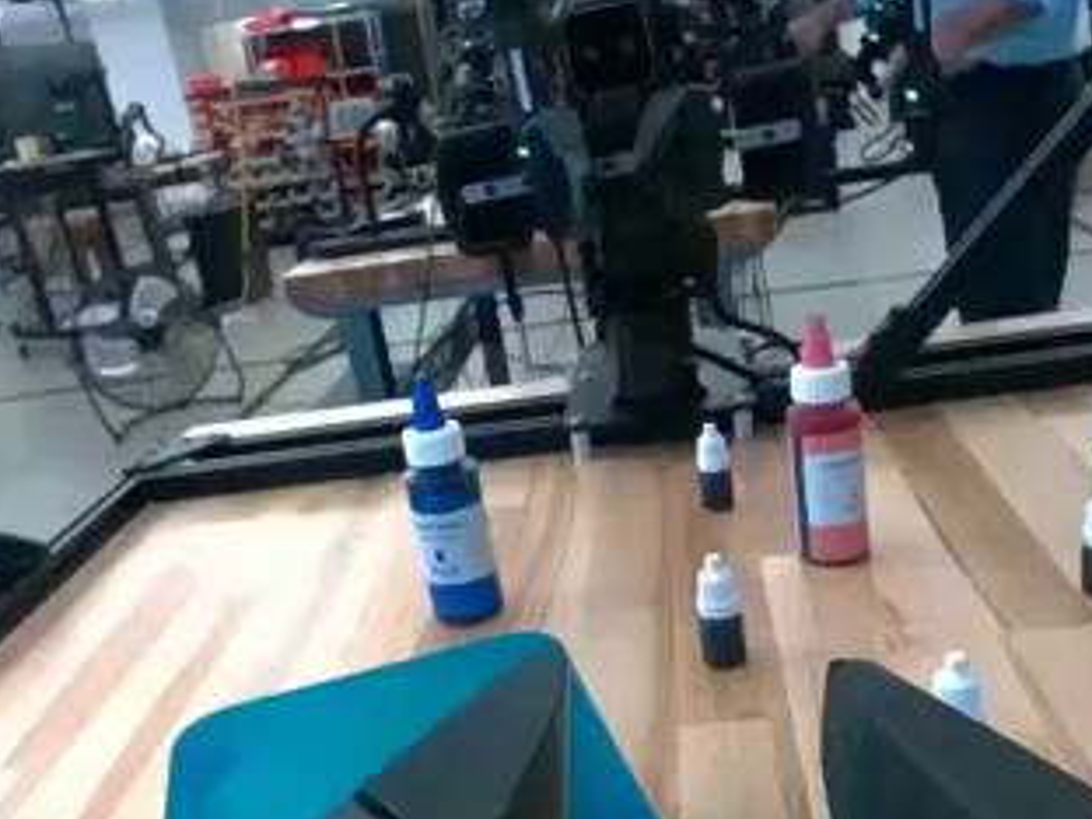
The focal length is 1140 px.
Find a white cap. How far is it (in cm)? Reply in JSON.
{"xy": [719, 579], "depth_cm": 47.8}
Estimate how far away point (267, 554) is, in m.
0.700
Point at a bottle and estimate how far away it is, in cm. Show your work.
Position in the image: (827, 418)
Edges: (816, 316), (833, 560)
Size in pixels = √((833 - 816)² + (560 - 316)²) = 245 px
True size ≈ 12.2 cm
Distance from the camera = focal length × true size / size in pixels = 1140 × 12.2 / 245 = 56.8 cm
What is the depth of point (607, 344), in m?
0.781
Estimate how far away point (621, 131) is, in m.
0.575
